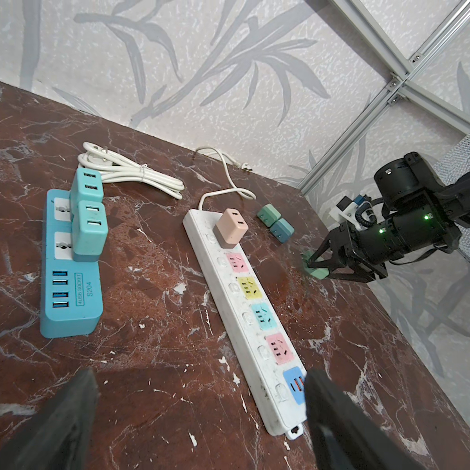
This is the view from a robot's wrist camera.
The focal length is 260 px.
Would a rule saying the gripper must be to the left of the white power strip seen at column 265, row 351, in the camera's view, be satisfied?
yes
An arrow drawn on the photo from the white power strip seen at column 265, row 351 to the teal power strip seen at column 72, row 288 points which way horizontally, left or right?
left
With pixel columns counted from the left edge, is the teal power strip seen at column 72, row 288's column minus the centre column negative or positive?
negative
